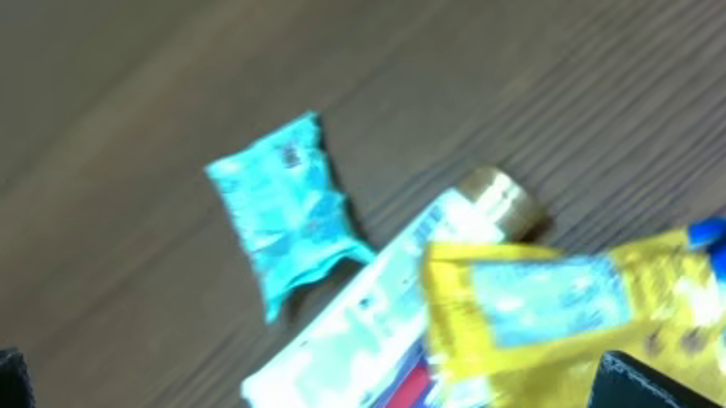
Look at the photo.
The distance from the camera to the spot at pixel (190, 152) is 482 millimetres.
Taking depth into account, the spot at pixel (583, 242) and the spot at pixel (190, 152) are 292 millimetres apart.
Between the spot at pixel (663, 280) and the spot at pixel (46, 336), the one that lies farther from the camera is the spot at pixel (46, 336).
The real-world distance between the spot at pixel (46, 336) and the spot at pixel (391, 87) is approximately 331 millimetres.
